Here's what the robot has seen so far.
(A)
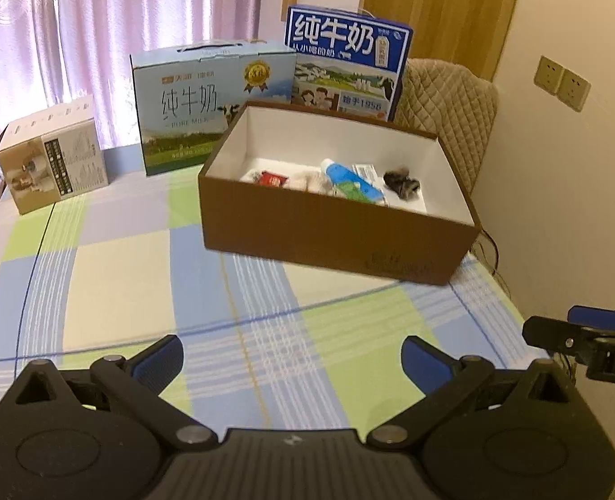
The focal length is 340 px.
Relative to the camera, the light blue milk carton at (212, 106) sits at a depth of 50.3 cm.
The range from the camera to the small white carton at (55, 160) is 40.9 cm.
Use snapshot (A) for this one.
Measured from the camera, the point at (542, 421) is 5.5 cm away.
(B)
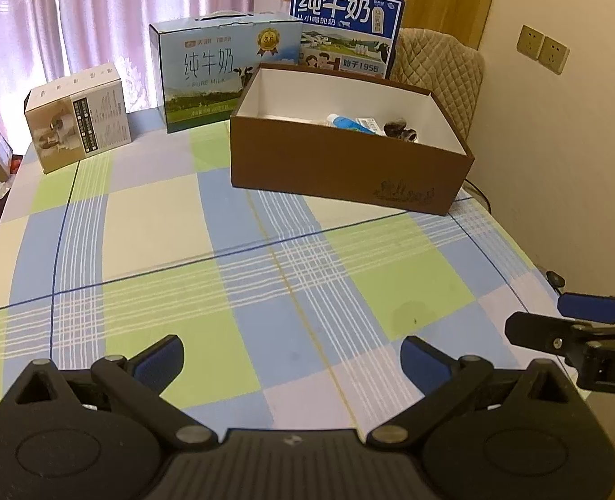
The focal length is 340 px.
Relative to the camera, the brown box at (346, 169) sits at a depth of 45.2 cm.
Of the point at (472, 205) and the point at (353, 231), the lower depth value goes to the point at (353, 231).
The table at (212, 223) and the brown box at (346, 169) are 19.6 cm apart.
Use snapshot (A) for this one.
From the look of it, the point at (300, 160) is 59.9 cm from the camera.
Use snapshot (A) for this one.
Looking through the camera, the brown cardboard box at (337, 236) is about 39.7 cm away.
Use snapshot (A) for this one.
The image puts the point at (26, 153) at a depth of 36.6 cm.
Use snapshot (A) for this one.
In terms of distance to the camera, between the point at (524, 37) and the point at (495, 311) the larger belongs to the point at (524, 37).
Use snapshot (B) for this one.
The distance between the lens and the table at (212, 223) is 43.4 cm.
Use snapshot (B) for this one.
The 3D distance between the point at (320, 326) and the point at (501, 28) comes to 104.9 cm.
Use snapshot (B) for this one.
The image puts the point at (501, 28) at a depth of 74.3 cm.
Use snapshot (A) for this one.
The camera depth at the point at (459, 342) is 38.6 cm.
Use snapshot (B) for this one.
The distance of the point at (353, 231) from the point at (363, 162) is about 9.5 cm.
